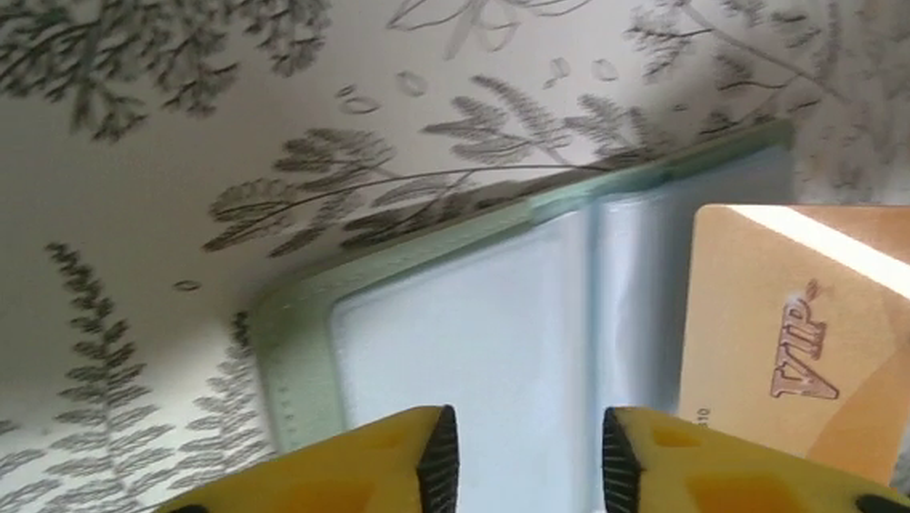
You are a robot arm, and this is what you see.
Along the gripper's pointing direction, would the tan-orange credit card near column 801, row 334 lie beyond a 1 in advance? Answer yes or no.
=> yes
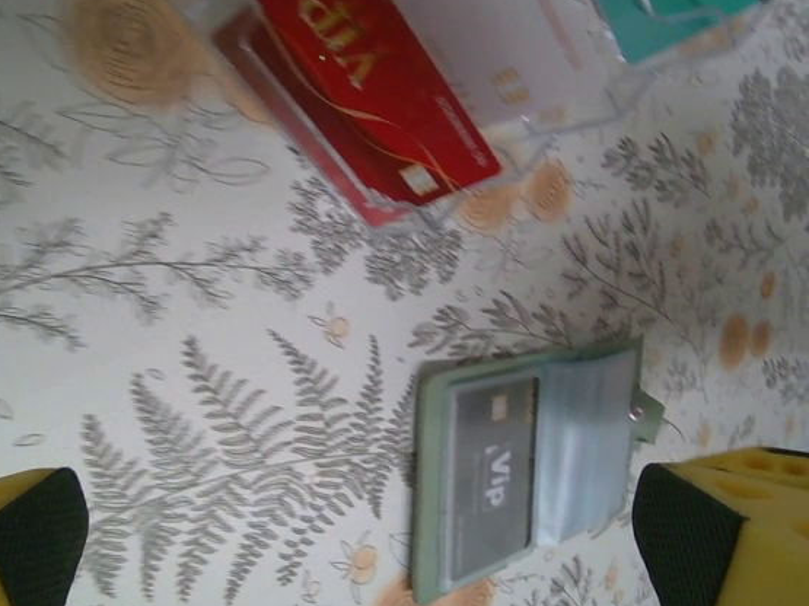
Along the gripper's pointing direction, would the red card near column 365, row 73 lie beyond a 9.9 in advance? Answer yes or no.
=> no
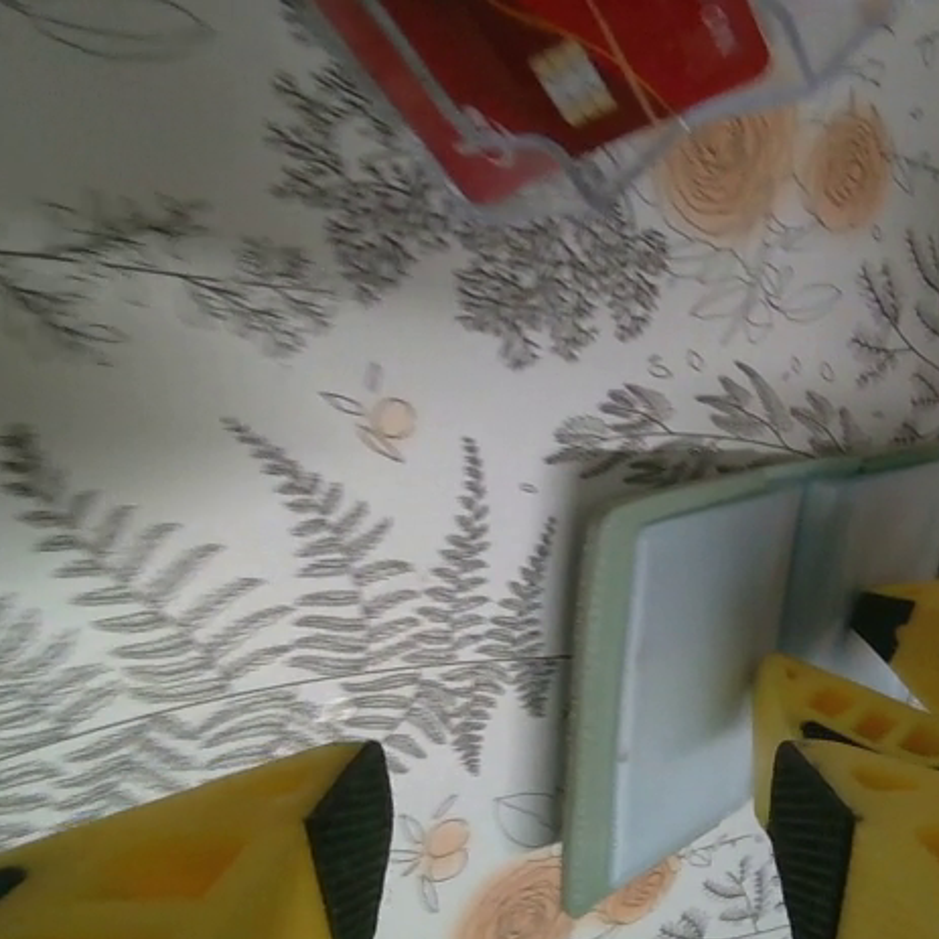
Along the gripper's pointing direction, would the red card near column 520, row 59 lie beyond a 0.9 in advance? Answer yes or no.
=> yes
